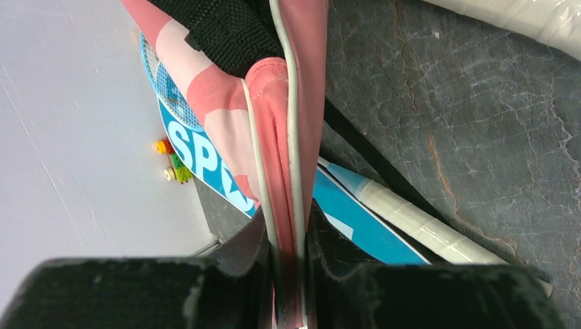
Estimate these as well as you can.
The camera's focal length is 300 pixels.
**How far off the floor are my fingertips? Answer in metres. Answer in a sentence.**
The drop is 0.156m.

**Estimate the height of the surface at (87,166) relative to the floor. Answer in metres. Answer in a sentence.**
Its height is 0.173m.

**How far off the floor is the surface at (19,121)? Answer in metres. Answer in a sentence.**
It's 0.234m up.

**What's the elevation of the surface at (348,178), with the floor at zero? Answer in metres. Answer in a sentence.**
It's 0.019m up.

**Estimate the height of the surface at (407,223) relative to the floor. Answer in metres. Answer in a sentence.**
It's 0.023m up.

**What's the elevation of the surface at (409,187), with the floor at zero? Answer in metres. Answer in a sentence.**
It's 0.000m up.

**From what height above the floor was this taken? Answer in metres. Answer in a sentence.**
The camera is at 0.239m.

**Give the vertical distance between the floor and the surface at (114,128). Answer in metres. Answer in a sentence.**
It's 0.105m up.

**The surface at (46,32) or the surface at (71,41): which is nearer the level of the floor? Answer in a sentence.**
It's the surface at (71,41).

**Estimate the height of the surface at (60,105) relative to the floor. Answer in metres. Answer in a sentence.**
It's 0.173m up.

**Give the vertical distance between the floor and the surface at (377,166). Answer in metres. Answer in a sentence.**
Its height is 0.000m.

